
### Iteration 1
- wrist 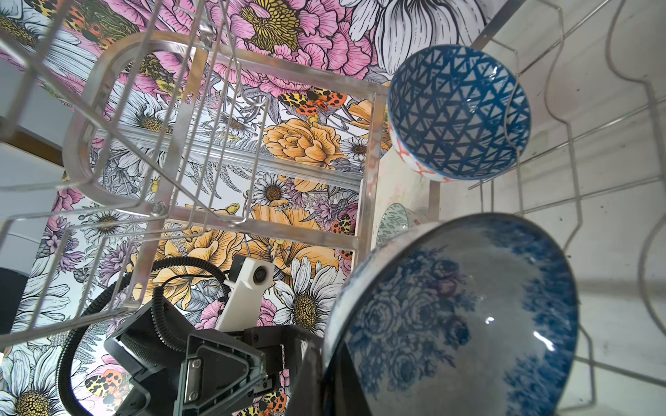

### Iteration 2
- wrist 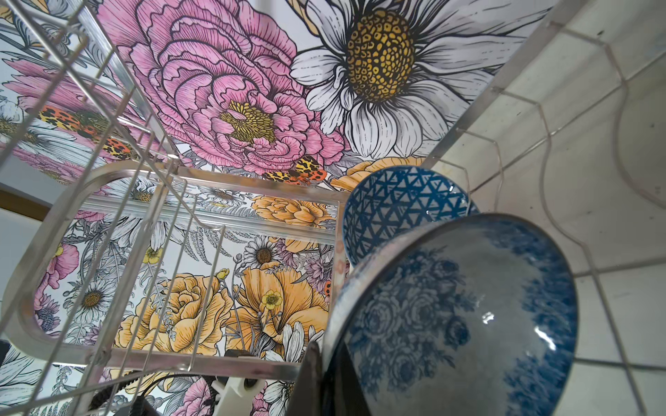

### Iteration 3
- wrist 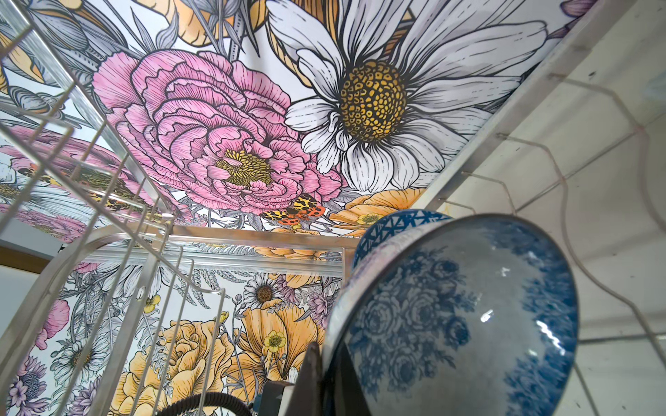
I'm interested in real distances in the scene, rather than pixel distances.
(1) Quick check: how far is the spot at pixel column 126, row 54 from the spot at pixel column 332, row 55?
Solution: approximately 20.6 centimetres
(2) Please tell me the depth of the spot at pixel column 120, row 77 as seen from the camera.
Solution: approximately 25.4 centimetres
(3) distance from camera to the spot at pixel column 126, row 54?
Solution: approximately 23.4 centimetres
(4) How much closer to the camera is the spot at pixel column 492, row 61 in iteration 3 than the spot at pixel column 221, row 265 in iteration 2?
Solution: 56.6 centimetres
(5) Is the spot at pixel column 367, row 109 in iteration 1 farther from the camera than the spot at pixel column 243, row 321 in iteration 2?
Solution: no
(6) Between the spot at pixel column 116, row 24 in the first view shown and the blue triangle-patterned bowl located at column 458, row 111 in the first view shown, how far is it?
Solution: approximately 57.1 centimetres
